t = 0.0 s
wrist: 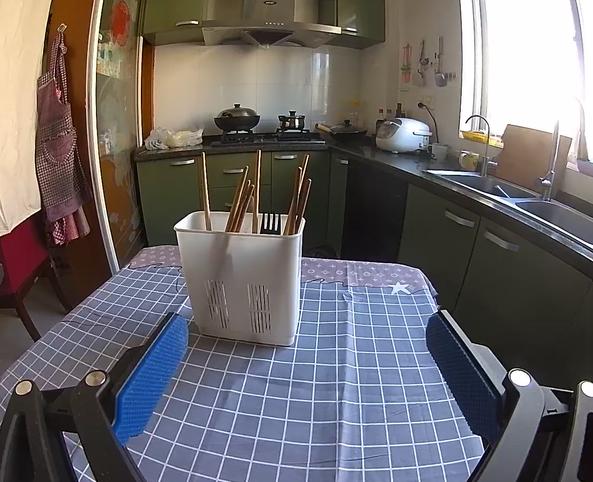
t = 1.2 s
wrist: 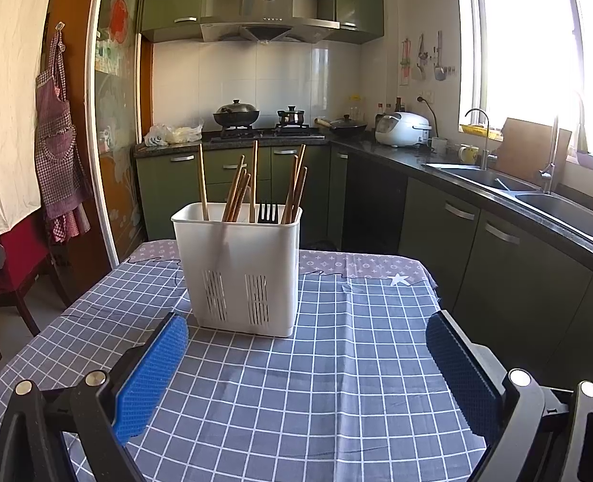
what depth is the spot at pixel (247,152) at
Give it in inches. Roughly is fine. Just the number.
68
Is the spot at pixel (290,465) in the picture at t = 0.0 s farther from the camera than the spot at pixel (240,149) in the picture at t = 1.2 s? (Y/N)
N
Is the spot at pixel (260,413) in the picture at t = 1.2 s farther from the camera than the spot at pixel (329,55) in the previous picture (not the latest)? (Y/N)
N
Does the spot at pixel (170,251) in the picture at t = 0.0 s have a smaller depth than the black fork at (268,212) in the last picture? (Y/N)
N
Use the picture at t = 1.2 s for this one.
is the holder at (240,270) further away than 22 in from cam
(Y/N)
N
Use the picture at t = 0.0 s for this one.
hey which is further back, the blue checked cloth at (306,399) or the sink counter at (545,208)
sink counter
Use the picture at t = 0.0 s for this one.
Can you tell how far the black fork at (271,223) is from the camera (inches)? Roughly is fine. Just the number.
14
